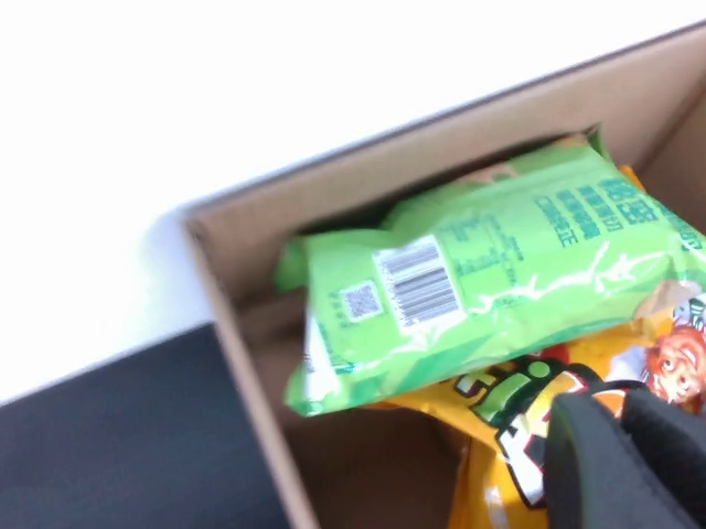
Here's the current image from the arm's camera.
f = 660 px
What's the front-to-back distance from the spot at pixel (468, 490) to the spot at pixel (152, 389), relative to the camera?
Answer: around 10.8 cm
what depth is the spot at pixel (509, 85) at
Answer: around 34.3 cm
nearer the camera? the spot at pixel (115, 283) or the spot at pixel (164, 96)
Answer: the spot at pixel (164, 96)
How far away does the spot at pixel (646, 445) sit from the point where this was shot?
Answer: around 10.3 cm
